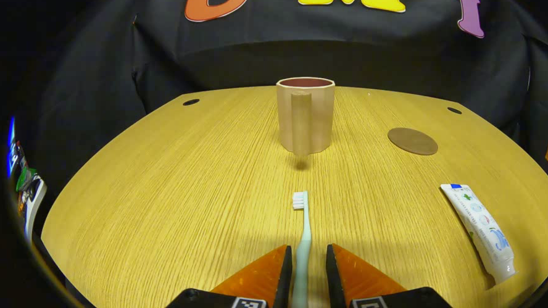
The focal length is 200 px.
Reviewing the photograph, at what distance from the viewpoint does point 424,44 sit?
390 millimetres

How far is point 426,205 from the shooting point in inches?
6.02

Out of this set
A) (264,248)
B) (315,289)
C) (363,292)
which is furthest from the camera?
(264,248)

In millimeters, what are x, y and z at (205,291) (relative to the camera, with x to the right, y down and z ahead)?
(-38, 73, 70)

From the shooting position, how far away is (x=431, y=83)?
0.465 meters

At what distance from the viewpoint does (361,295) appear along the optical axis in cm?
6.6

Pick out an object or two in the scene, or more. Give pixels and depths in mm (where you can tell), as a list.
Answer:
- toothpaste tube (481, 229)
- pale toothbrush (302, 272): 119 mm
- beige handled cup (305, 115): 188 mm
- brown round coaster (413, 141): 257 mm
- wooden table (164, 202): 199 mm

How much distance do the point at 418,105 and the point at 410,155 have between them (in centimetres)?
29.5

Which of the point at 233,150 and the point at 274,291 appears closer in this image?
the point at 274,291

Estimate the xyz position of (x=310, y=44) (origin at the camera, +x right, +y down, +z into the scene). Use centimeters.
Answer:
(8.6, -36.4, 48.3)

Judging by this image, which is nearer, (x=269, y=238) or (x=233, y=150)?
(x=269, y=238)

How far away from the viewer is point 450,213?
135 millimetres

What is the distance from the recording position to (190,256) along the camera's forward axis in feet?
0.459

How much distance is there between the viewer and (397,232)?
0.447 ft

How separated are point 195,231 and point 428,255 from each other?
21.4cm

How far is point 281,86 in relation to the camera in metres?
0.208

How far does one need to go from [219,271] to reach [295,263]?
63 mm

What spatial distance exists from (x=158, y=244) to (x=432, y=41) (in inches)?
32.14
